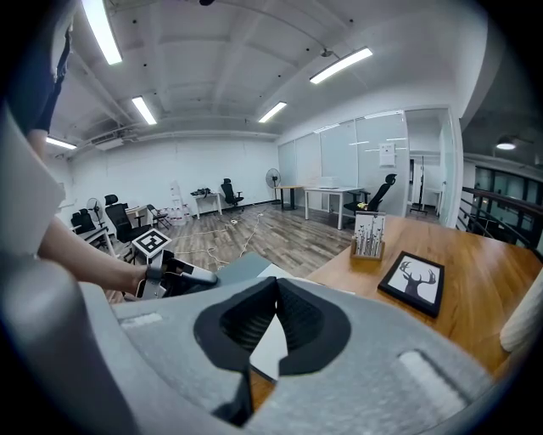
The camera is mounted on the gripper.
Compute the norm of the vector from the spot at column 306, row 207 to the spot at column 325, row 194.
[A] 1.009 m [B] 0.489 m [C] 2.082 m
A
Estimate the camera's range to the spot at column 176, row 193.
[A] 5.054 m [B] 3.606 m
B
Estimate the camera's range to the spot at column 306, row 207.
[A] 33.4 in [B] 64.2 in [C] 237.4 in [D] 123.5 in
D
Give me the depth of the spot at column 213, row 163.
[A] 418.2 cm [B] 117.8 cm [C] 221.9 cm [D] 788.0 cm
A
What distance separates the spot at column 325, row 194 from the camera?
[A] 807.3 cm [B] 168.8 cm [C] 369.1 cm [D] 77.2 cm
C
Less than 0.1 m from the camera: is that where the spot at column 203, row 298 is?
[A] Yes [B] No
A
